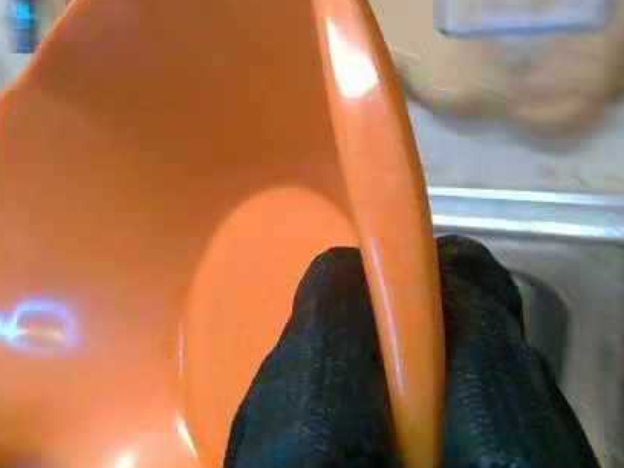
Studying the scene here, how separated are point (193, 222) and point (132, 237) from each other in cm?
2.5

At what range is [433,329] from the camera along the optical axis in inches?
2.49

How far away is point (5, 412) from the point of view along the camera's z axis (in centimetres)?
21.3

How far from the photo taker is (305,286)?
0.260ft

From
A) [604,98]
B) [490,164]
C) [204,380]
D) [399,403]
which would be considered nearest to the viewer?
[399,403]

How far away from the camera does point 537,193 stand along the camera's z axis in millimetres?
553

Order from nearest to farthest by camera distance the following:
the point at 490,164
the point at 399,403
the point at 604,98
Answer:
the point at 399,403 < the point at 604,98 < the point at 490,164

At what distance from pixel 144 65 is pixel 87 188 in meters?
0.059

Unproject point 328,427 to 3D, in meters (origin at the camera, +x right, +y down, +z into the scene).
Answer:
(0.002, 0.018, 0.058)

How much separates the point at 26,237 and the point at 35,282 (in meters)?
0.016

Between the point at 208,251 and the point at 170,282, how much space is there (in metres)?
0.020

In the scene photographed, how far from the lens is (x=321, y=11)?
7.6 centimetres

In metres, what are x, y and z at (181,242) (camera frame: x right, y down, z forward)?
(-0.043, 0.003, 0.207)

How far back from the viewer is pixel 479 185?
1.912ft

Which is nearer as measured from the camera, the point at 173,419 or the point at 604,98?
the point at 173,419

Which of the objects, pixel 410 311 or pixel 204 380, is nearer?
pixel 410 311

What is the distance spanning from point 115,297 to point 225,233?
51 millimetres

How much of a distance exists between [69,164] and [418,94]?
41.0 cm

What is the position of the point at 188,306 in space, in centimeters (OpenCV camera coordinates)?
(-4.1, 2.4, 21.0)

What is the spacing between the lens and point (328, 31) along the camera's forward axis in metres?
0.074

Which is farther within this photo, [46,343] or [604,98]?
[604,98]

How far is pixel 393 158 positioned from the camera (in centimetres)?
6.8

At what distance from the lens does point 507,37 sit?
0.501 m
